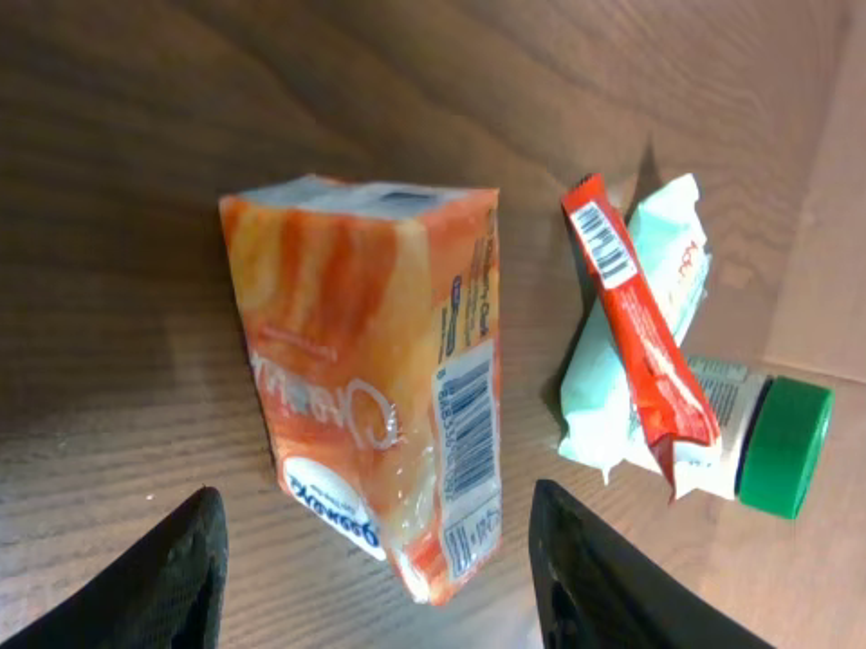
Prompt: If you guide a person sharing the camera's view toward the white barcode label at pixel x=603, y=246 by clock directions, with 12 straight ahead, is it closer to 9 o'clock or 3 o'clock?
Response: 3 o'clock

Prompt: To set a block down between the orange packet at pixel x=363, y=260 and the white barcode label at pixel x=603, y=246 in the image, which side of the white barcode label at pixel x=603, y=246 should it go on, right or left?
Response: left

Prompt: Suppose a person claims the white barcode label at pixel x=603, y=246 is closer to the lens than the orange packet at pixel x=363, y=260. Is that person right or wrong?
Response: wrong

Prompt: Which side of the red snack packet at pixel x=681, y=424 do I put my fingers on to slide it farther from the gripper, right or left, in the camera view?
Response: left

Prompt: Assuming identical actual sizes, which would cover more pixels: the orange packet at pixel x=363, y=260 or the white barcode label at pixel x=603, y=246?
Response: the orange packet

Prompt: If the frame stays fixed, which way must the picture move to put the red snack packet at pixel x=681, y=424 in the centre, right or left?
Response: left

